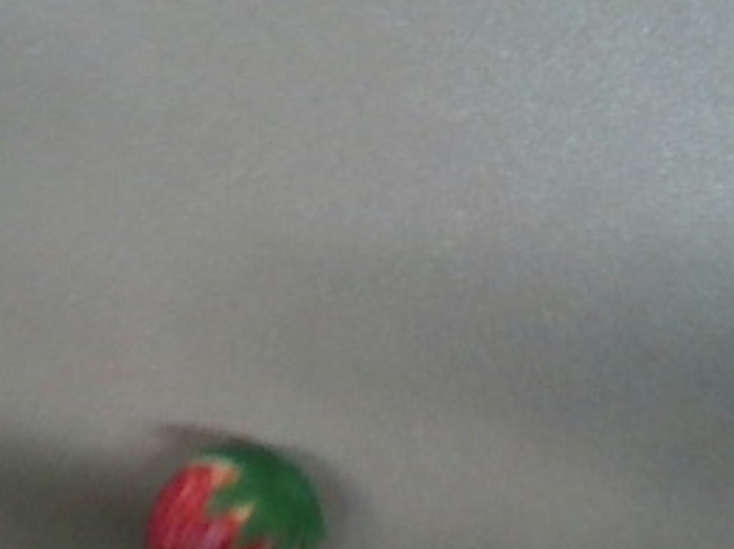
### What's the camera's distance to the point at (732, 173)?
About 0.208 m from the camera.

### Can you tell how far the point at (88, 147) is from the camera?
0.191 m, roughly.

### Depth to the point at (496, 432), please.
Roughly 0.209 m.

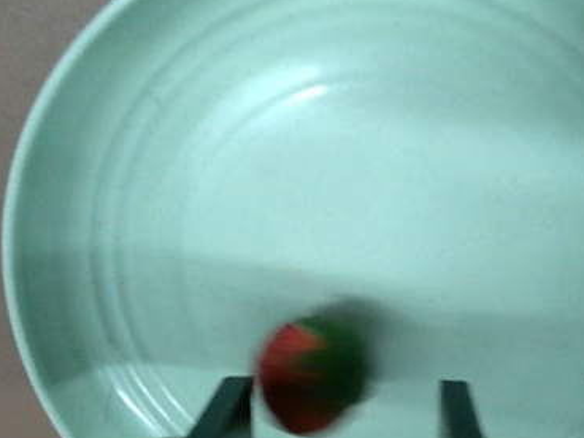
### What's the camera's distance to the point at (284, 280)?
About 0.186 m from the camera.

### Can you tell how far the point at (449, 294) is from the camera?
0.176 m, roughly.

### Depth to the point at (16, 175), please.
Roughly 0.168 m.

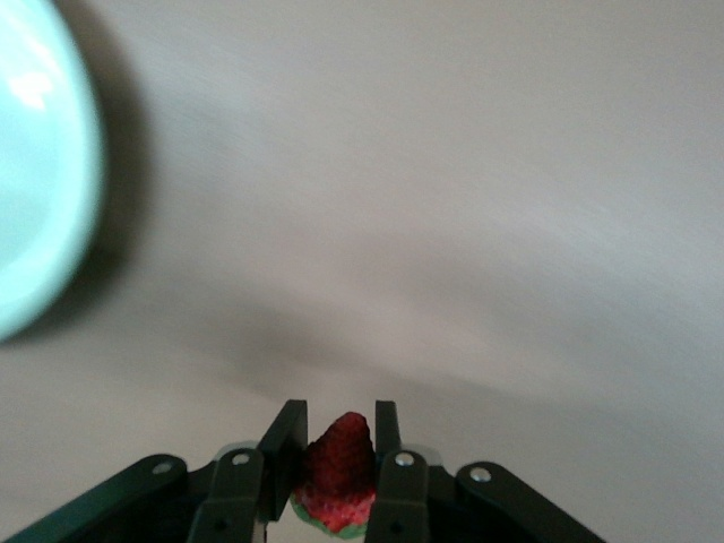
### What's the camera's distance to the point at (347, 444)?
About 0.145 m from the camera.

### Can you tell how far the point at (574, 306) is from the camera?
0.208 m, roughly.

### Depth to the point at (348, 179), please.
Roughly 0.203 m.

